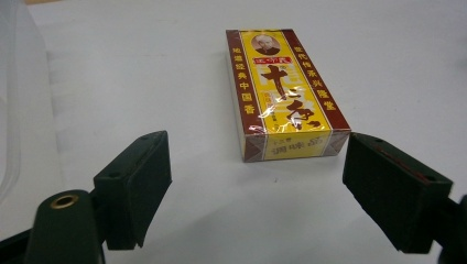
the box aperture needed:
6 centimeters.
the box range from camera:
14 centimeters.
